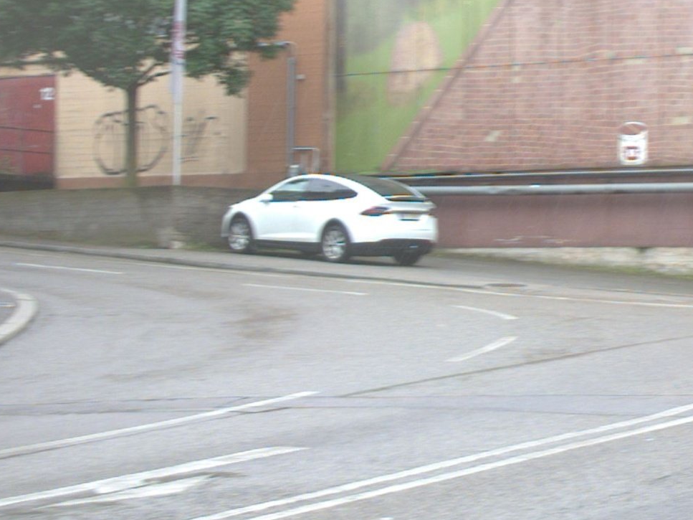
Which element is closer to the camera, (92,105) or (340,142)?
(340,142)

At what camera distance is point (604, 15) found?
51.9m

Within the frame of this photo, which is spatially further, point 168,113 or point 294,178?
point 168,113

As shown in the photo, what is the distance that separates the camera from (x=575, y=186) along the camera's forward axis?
170ft

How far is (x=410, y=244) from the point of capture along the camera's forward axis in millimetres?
46547

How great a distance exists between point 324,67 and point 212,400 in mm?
39276

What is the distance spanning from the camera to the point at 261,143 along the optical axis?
57780mm

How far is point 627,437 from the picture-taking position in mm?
14429

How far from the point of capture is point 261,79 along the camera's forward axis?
52.5 m

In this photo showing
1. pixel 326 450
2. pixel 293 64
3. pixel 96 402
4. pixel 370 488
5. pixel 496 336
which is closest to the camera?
pixel 370 488

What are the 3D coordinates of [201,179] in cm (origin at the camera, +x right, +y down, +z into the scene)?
(-295, -162, 4992)

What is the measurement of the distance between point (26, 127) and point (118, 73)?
12234 millimetres

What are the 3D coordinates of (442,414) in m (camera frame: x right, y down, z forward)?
(0.63, 1.01, 16.16)

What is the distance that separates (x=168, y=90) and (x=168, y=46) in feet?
27.6

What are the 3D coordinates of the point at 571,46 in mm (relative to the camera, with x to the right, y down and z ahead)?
(4829, -4560, 52531)

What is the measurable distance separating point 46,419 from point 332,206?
30.2 meters

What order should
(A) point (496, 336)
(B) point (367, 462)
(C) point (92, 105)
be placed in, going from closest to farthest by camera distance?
(B) point (367, 462), (A) point (496, 336), (C) point (92, 105)

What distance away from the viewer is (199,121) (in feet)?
193

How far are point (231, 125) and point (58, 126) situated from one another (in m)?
5.83

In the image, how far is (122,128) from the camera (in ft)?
199

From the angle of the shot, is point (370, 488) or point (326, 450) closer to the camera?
point (370, 488)

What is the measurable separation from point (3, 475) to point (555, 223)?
39.3 m

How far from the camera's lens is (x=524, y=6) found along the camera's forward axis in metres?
53.3
